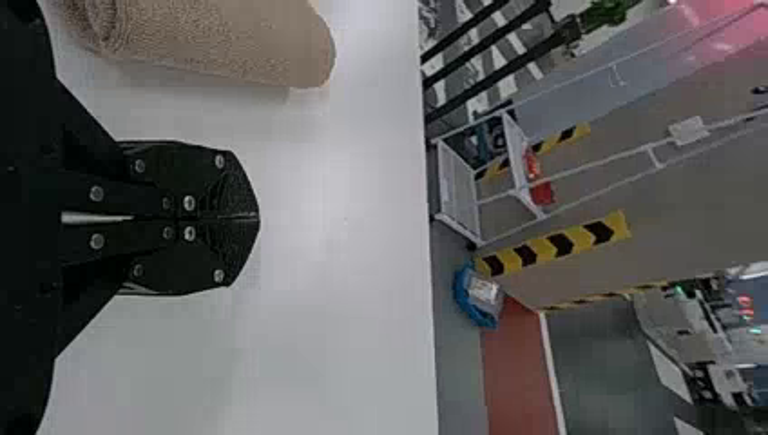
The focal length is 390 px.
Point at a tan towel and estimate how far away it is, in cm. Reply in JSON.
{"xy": [259, 40], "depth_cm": 26.9}
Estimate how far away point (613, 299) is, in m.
4.670
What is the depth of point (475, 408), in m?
1.798
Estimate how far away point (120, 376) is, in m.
0.188
